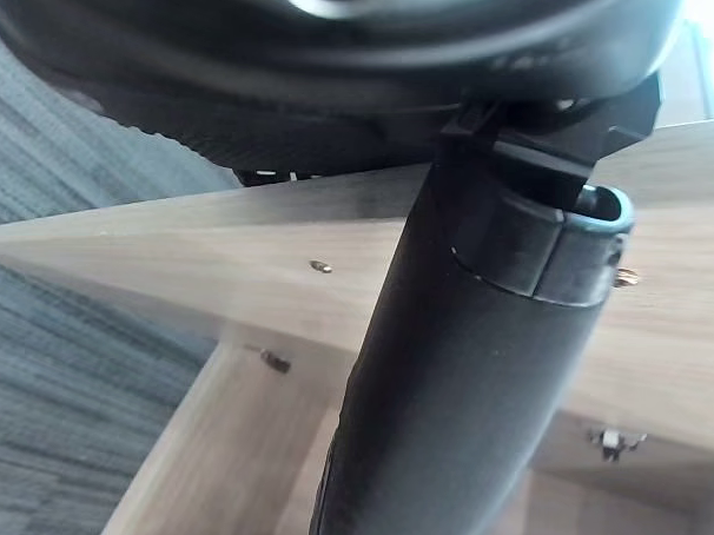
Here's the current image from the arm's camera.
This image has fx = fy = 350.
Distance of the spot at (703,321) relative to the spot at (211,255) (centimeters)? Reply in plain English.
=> Just about 18.4 cm.
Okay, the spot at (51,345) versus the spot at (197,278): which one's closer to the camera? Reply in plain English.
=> The spot at (197,278) is the nearer one.
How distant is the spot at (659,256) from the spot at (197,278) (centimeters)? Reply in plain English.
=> About 22.2 cm.
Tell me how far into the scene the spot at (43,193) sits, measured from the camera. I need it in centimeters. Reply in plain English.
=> Looks like 57.7 cm.
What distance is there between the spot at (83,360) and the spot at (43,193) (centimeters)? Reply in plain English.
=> Close to 27.4 cm.
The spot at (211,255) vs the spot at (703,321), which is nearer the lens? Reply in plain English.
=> It looks like the spot at (703,321) is nearer.
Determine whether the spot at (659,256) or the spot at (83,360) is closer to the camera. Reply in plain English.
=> I'd say the spot at (659,256).
